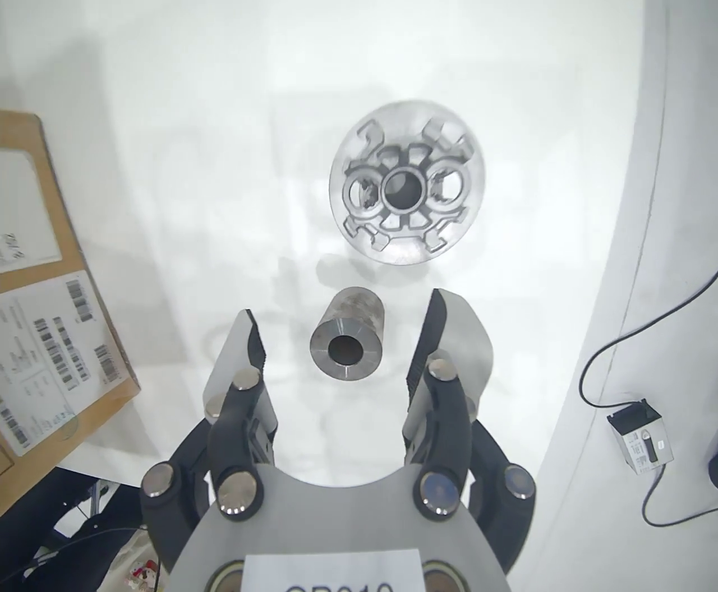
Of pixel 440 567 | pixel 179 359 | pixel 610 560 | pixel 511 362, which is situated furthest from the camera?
pixel 610 560

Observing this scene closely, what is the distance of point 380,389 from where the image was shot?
0.209 metres

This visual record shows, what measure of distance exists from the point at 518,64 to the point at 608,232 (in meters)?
0.103

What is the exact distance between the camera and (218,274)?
18.9cm

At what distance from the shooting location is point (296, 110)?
0.144m

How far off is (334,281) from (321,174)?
0.066 metres

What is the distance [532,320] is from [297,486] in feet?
0.560

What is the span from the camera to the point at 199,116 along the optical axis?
5.93 inches

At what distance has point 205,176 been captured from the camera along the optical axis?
16.4cm

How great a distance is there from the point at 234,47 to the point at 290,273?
0.425 ft

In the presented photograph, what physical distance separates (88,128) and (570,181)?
0.964 ft

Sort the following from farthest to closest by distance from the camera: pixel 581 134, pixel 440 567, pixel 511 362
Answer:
pixel 511 362
pixel 581 134
pixel 440 567

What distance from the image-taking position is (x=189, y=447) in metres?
0.073

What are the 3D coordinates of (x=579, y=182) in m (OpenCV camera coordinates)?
(0.120, -0.059, 0.140)

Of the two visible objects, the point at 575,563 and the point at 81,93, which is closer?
the point at 81,93

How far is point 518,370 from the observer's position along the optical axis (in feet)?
0.607

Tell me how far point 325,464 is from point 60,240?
0.278 m

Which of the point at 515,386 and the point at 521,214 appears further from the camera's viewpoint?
the point at 515,386

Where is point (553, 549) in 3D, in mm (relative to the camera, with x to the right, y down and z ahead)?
(902, 1179, 1140)

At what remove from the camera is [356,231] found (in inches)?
4.35

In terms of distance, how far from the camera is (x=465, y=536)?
51mm

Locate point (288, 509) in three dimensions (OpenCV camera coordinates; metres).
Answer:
(-0.014, 0.044, 0.053)

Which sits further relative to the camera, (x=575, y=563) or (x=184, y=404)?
(x=575, y=563)
